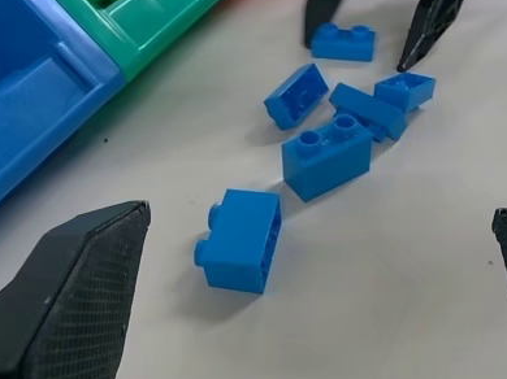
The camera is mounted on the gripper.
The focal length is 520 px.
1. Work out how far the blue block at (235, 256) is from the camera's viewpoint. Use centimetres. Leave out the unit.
16.7
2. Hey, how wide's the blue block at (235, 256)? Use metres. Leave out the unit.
0.022
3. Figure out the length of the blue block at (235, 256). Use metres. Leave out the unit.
0.036
